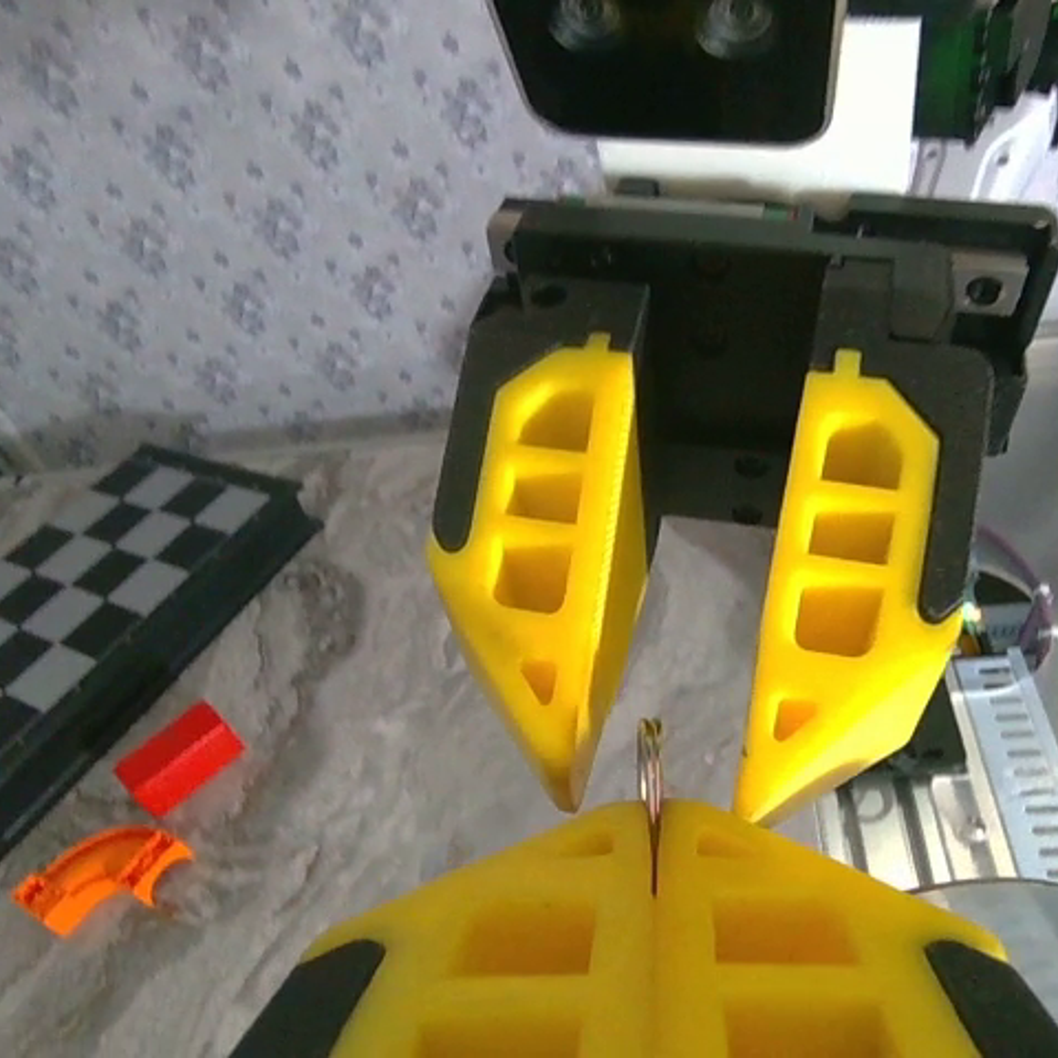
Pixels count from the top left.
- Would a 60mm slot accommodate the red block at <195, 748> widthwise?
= yep
